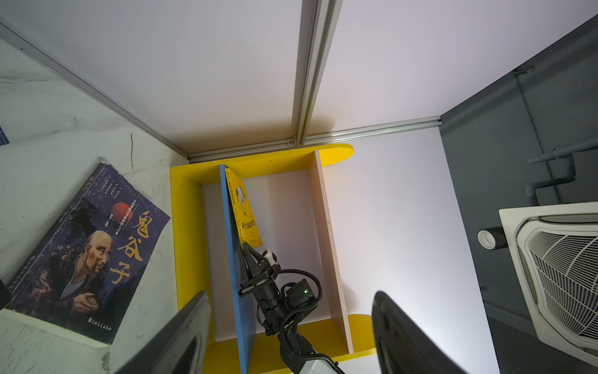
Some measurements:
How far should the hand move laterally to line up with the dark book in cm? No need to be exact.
27 to the left
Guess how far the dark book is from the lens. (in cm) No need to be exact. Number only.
26
